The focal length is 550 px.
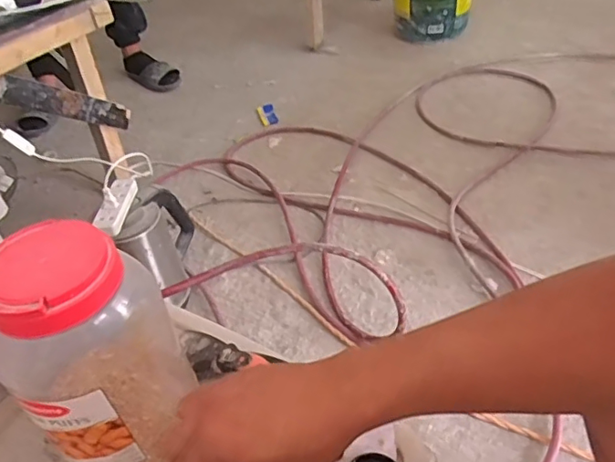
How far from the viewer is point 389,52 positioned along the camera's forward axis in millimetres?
2001

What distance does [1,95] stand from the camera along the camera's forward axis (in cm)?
101.7

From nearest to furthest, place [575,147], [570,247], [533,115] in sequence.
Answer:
[570,247] → [575,147] → [533,115]

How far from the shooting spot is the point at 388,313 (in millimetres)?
1029

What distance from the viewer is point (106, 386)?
57.2 cm

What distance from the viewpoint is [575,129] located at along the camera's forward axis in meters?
1.451

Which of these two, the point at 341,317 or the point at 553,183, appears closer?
the point at 341,317

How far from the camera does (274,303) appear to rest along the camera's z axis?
3.558ft

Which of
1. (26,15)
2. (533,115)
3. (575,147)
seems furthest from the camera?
(533,115)

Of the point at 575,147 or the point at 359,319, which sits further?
the point at 575,147

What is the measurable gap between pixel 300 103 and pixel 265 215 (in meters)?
0.597

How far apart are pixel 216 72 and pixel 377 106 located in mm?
665

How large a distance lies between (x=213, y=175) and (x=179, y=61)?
31.02 inches

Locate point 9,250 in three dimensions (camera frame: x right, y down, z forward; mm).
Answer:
(-244, 16, 449)

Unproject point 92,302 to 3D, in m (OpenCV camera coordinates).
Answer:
(-0.165, 0.055, 0.422)

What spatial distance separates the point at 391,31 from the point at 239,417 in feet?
6.709

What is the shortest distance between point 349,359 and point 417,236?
0.842m

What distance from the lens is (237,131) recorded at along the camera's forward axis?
167.8 cm

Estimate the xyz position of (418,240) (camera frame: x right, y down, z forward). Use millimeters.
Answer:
(234, 20, 1160)

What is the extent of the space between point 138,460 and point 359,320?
56.7 centimetres

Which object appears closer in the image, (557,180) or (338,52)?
(557,180)

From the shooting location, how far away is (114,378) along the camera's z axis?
584 millimetres

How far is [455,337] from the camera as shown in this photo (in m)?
0.348
